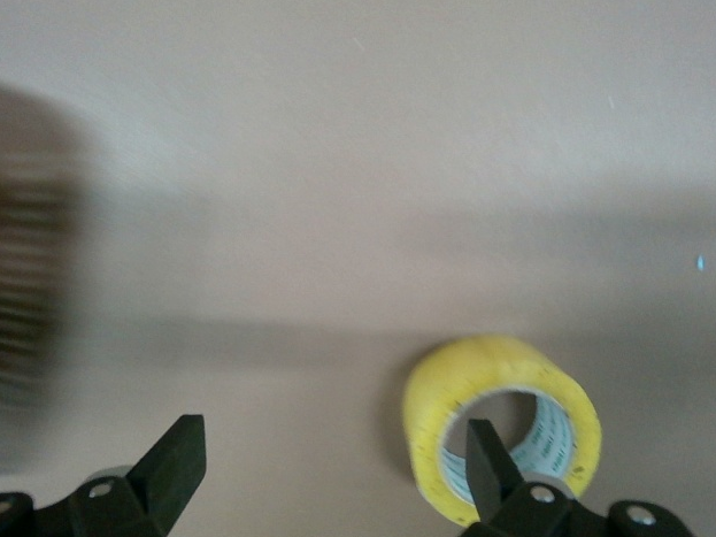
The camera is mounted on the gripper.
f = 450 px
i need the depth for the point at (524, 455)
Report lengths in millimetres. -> about 297 millimetres
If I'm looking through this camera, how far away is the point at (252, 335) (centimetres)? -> about 28.7 centimetres
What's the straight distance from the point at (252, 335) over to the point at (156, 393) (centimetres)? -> about 7.6 centimetres
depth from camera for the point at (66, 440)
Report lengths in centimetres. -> about 29.8 centimetres
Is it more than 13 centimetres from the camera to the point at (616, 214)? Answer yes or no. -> yes
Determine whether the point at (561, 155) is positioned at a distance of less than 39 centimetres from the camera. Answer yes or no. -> yes
